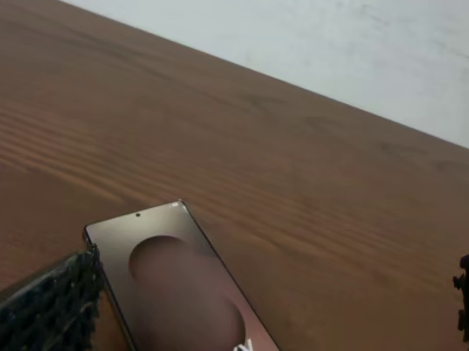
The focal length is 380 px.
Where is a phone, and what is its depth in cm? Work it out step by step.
Position in the image: (184, 310)
Edge pixels: (116, 315), (227, 269)
Size in the image = sqrt((227 - 116)^2 + (315 - 269)^2) = 120 px
True size: about 7.6 cm
Depth = focal length * true size / size in the image = 380 * 7.6 / 120 = 24.1 cm
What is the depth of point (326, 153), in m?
0.478
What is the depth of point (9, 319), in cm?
6.5
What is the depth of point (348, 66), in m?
0.596
